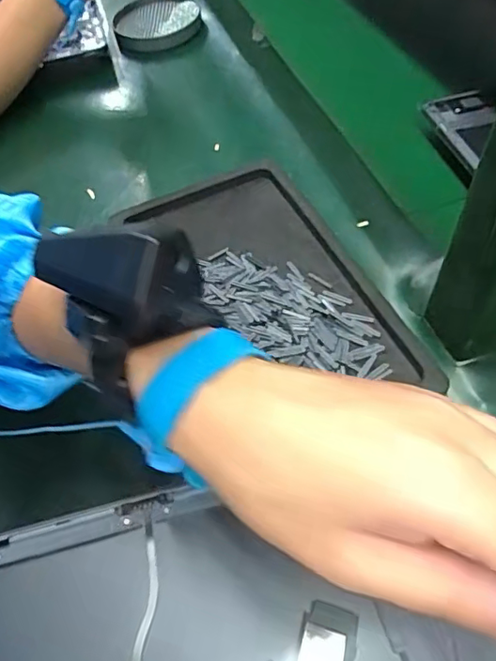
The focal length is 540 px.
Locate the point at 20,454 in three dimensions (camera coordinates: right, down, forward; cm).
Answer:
(-14.8, 7.9, 34.8)

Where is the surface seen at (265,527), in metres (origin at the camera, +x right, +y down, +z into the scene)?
(0.005, 0.062, 0.182)

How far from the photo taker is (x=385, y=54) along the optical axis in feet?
2.523

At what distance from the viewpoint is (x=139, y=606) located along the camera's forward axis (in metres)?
0.242

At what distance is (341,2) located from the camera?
2.393 feet

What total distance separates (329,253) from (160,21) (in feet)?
1.411

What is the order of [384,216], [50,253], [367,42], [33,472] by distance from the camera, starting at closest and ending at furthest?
1. [50,253]
2. [33,472]
3. [384,216]
4. [367,42]

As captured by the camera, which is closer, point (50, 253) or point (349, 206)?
point (50, 253)

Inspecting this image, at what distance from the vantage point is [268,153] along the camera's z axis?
0.500m

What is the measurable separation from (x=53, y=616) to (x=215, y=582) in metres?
0.072

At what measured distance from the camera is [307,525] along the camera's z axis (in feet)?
0.557

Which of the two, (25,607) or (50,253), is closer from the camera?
(50,253)

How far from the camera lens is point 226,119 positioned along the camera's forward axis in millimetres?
563

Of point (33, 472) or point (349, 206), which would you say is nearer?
point (33, 472)

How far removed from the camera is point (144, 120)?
594 mm

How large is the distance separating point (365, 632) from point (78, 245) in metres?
0.185

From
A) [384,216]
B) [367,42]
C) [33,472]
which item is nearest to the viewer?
[33,472]

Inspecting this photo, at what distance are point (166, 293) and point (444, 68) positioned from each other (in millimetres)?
785

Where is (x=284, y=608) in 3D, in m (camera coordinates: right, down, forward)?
(0.013, 0.112, 0.237)

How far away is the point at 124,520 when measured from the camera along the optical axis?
257 mm

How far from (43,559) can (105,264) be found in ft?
0.489

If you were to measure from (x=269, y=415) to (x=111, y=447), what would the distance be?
0.635 feet

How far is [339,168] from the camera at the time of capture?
47.6 cm
